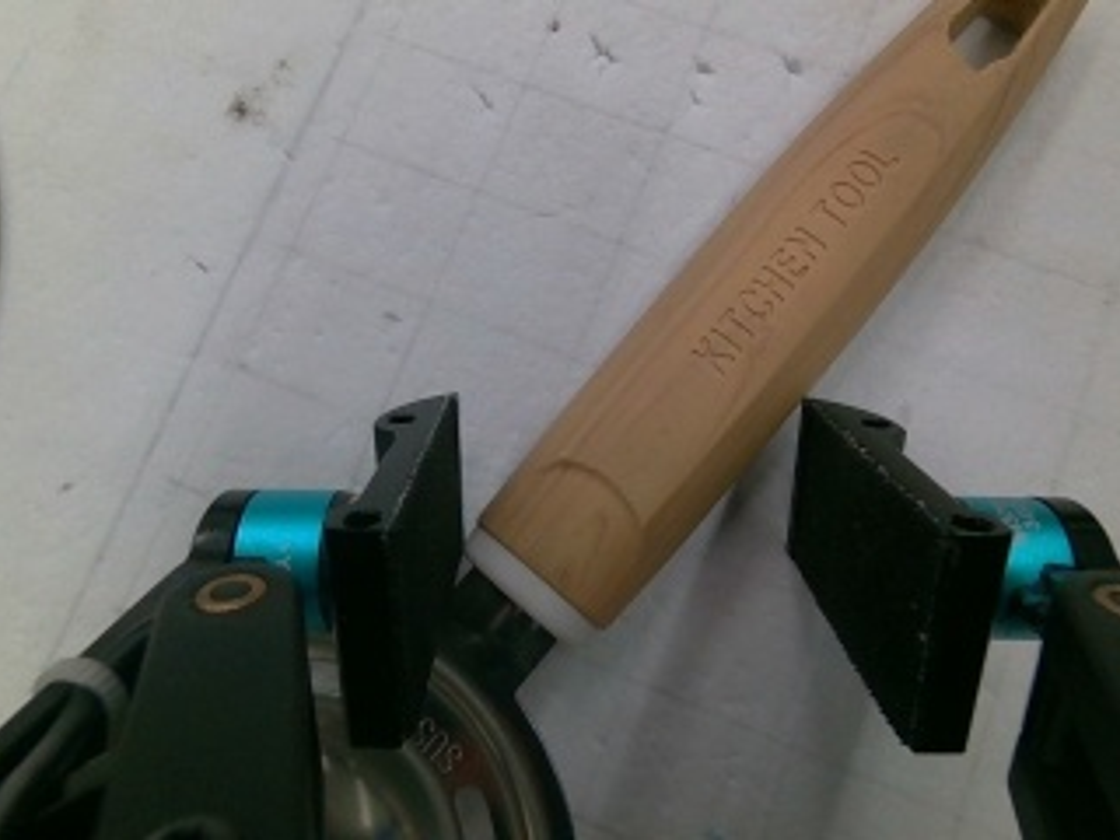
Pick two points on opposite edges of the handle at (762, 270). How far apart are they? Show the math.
Real size ≈ 2.2 cm
Edge pixels: (717, 232), (846, 340)
Size in the image = √((846 − 717)² + (340 − 232)²) = 168 px
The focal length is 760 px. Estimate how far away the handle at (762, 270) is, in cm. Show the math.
Depth = focal length × real size / size in the image = 760 × 2.2 / 168 = 10.0 cm
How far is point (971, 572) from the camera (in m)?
0.065
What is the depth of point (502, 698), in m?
0.081
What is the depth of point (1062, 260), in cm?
11.3
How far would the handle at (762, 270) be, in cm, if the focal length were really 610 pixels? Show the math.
Depth = focal length × real size / size in the image = 610 × 2.2 / 168 = 8.0 cm
